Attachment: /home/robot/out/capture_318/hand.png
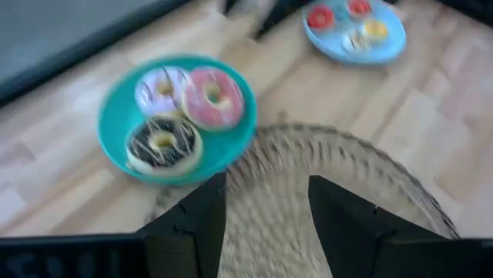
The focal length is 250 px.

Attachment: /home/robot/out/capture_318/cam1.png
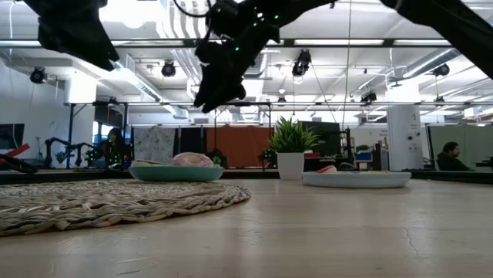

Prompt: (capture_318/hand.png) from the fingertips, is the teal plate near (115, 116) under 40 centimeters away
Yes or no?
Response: Yes.

